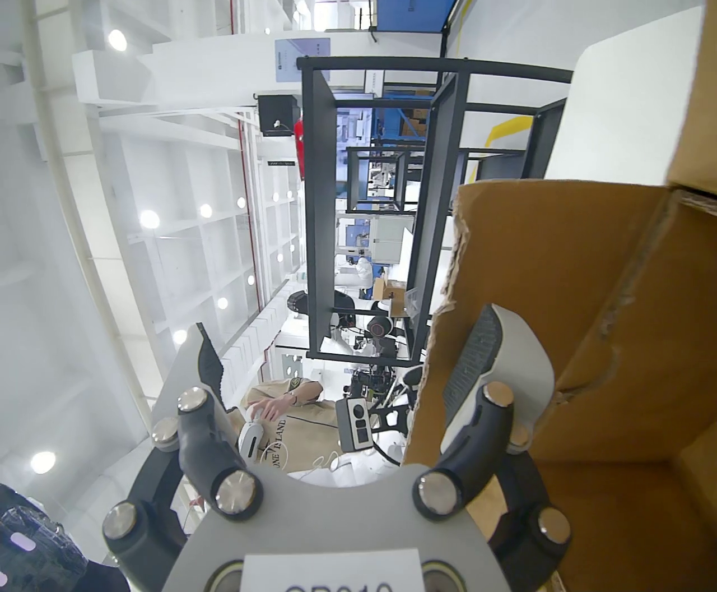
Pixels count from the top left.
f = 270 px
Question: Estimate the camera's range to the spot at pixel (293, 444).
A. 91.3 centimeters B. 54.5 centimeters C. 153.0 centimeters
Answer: A

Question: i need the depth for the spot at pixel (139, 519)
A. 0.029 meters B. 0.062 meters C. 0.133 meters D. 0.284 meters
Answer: B

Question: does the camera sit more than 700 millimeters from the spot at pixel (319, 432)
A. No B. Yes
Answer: B

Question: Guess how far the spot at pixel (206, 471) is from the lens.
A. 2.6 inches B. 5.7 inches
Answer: A

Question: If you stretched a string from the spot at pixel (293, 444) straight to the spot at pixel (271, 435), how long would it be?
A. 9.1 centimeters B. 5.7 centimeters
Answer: A

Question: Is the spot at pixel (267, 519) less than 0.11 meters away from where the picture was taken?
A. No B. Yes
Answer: B

